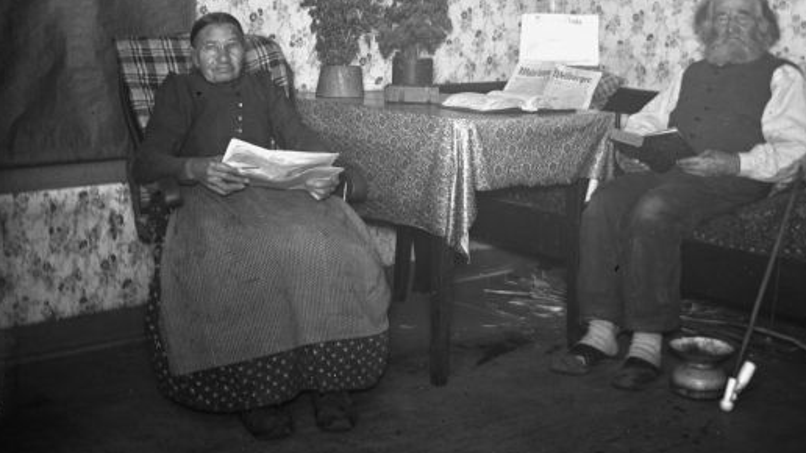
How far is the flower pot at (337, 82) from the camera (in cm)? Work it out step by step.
Opposite edges: (316, 86), (364, 86)
True size ≈ 18.7 cm
Size in pixels = 364 − 316 = 48 px
Focal length ≈ 1210 px
Distance from the camera = focal length × true size ÷ size in pixels = 1210 × 18.7 ÷ 48 = 471.4 cm
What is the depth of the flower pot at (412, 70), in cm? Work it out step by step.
Opposite edges: (391, 69), (434, 69)
True size ≈ 16.5 cm
Size in pixels = 434 − 391 = 43 px
Distance from the camera = focal length × true size ÷ size in pixels = 1210 × 16.5 ÷ 43 = 464.3 cm
